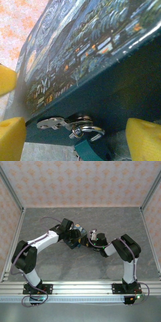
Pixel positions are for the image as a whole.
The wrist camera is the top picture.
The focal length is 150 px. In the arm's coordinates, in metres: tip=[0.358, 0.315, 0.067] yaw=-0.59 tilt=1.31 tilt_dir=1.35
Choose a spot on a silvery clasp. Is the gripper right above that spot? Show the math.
Silvery clasp: at (49, 123)
Spot straight below the gripper: (76, 124)
Offset right in the picture ≈ -0.005 m
Offset up in the picture ≈ -0.001 m
Picture right, in the arm's axes = (cos(yaw), sin(yaw)) = (cos(-0.59), sin(-0.59)) = (0.831, -0.556)
Picture up, in the arm's axes = (-sin(yaw), cos(yaw)) = (0.556, 0.831)
Move = offset right × picture right + offset up × picture up = -0.005 × (0.831, -0.556) + (-0.001) × (0.556, 0.831) = (-0.005, 0.002) m
Goal = tip + move = (0.358, 0.315) + (-0.005, 0.002) = (0.353, 0.317) m
Distance to move = √((-0.005)² + 0.002²) = 0.005 m
Lined up (within 0.02 m)? 0.005 < 0.02, so yes
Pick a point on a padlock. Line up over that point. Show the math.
Padlock: at (91, 151)
Spot straight below the gripper: (76, 124)
Offset right in the picture ≈ -0.020 m, ignoring height (the point only appears right of the landing spot because of the viewpoint)
Offset up in the picture ≈ -0.010 m
Picture right, in the arm's axes = (cos(yaw), sin(yaw)) = (cos(-0.59), sin(-0.59)) = (0.831, -0.556)
Picture up, in the arm's axes = (-sin(yaw), cos(yaw)) = (0.556, 0.831)
Move = offset right × picture right + offset up × picture up = -0.020 × (0.831, -0.556) + (-0.010) × (0.556, 0.831) = (-0.022, 0.003) m
Goal = tip + move = (0.358, 0.315) + (-0.022, 0.003) = (0.336, 0.318) m
Distance to move = √((-0.022)² + 0.003²) = 0.022 m
Lined up before moving (within 0.02 m)? 0.022 ≥ 0.02, so no
